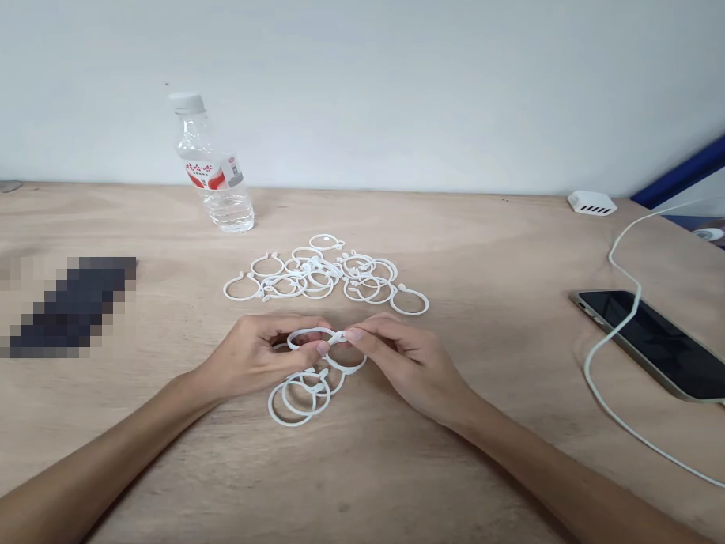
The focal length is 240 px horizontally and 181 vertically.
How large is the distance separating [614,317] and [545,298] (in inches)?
3.73

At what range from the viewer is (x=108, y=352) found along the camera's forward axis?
20.9 cm

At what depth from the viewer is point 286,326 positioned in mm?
206

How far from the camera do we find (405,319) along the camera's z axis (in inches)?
12.23

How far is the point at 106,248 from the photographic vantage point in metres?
0.30

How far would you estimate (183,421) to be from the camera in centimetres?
16.1

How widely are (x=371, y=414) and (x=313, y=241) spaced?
0.955 feet

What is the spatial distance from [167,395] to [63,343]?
21.6cm

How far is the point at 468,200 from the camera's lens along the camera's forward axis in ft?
1.80

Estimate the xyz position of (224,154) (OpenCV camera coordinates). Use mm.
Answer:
(-170, -193, 269)

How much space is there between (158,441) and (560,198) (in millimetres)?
814

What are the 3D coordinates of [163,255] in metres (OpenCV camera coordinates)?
(-0.299, -0.032, 0.313)

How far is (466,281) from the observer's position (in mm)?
372

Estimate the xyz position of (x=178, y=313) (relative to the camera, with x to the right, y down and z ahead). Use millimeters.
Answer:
(-218, 67, 254)

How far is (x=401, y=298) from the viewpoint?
1.074 feet

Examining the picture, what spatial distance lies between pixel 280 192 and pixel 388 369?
18.62 inches

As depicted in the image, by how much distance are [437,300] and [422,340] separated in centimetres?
13.4

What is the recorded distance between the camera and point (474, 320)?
12.81 inches
